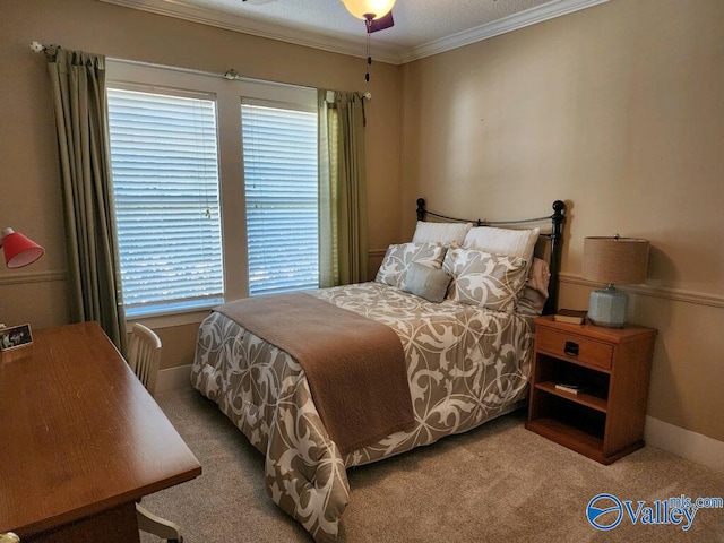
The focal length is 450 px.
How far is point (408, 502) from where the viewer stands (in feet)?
6.75

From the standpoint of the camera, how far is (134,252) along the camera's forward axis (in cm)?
301

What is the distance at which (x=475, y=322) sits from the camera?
2.64 meters

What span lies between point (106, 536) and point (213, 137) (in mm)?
2769

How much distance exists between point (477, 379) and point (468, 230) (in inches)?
48.8

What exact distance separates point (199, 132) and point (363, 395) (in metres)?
2.22

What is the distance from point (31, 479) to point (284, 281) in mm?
2700

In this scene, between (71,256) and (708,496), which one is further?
(71,256)

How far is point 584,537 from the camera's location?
1.84 meters

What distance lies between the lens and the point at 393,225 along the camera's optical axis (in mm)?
4250

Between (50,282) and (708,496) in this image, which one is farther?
(50,282)

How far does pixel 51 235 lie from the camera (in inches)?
107

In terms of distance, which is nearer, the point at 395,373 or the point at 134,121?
the point at 395,373

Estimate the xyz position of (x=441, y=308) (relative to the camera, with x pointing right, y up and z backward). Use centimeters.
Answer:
(50, -23, -281)

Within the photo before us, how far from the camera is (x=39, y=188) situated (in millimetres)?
2666

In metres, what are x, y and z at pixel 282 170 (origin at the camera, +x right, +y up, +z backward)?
(-0.64, 0.81, -3.58)

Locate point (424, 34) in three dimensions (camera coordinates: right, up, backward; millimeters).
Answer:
(495, 1867, -3523)

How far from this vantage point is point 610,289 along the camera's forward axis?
98.1 inches

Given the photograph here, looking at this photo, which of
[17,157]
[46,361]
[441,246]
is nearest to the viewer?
[46,361]

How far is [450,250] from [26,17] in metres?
2.94

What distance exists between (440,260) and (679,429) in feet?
5.57

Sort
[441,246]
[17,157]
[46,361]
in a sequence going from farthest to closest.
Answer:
1. [441,246]
2. [17,157]
3. [46,361]

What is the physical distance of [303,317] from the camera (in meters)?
2.57
